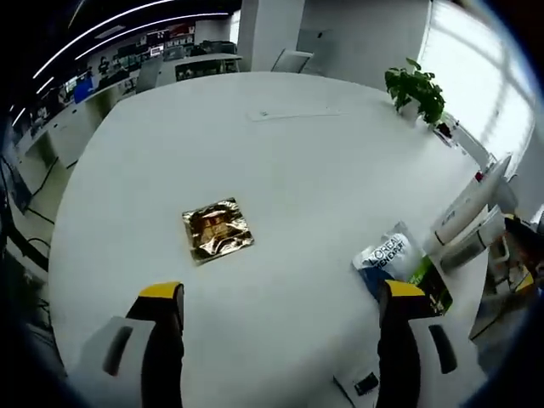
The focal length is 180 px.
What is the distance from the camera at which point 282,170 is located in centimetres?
25.1

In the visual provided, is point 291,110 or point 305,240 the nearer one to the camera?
point 305,240

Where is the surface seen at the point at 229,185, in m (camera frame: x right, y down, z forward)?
(-0.059, -0.022, 0.221)

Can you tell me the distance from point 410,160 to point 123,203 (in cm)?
58.8

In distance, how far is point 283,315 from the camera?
5.26 inches

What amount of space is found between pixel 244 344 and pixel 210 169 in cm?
21.6

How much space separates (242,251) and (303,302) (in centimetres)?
7.5

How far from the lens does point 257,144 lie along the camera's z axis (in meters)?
0.286

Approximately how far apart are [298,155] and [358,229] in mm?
147

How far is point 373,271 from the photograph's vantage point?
0.163m

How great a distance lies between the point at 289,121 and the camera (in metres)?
0.363

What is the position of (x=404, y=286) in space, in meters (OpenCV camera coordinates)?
(0.077, 0.050, 0.079)

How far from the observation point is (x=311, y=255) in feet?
0.572

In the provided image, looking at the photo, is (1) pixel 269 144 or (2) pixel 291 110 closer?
(1) pixel 269 144

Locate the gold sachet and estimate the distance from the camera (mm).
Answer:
(218, 230), 179 mm

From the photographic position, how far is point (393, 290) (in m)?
0.078

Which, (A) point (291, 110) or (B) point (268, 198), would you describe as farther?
(A) point (291, 110)

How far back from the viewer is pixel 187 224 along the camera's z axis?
0.584 ft
